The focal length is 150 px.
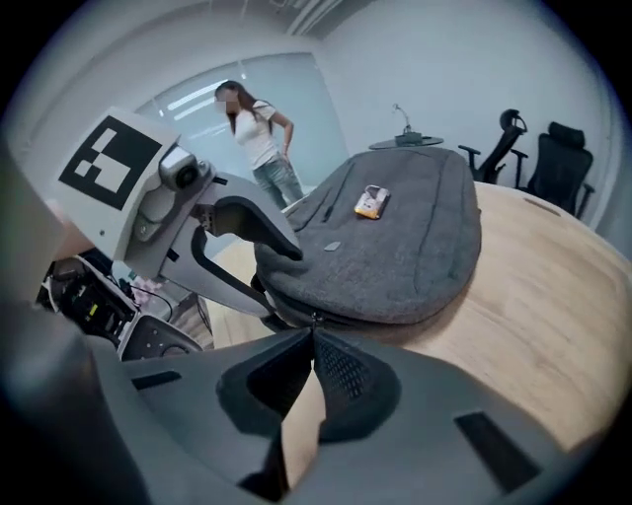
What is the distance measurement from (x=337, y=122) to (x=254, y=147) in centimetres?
161.3

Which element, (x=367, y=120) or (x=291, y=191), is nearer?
(x=291, y=191)

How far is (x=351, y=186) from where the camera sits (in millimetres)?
294

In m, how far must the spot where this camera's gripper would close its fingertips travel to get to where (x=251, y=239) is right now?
0.098

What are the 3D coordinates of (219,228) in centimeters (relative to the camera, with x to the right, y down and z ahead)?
(-8.9, -2.6, 12.5)

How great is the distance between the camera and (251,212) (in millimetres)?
121

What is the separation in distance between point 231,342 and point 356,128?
2594 millimetres

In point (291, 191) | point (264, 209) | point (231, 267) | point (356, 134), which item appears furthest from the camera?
point (356, 134)

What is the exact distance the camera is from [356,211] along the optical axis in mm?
248

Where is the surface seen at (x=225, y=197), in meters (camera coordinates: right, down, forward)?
(-0.072, -0.047, 0.105)

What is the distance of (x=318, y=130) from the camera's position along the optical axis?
67.87 inches

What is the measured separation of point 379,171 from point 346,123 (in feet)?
7.736

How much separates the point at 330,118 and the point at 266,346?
263.4 centimetres

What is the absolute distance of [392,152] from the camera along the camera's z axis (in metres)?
0.267

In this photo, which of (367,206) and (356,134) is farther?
(356,134)

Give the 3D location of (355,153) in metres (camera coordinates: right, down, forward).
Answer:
(0.644, -1.621, 2.032)

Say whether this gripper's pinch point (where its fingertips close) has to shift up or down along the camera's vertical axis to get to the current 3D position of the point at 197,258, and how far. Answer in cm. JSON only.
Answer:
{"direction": "up", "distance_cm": 5.1}

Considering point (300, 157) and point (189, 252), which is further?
point (300, 157)

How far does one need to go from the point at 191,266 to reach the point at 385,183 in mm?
315

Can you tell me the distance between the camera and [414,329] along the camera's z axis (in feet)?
0.402

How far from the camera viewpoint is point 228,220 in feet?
0.407

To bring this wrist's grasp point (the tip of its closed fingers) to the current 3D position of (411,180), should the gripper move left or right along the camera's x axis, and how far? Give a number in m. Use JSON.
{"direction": "right", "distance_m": 0.184}

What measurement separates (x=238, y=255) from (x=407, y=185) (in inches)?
16.75

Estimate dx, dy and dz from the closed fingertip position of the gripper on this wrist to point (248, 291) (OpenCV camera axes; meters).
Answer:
(-0.046, -0.025, 0.004)

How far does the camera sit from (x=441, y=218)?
0.170m

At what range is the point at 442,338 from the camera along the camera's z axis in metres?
0.106

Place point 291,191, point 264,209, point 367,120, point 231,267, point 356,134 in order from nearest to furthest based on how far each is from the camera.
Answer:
point 264,209, point 231,267, point 291,191, point 367,120, point 356,134
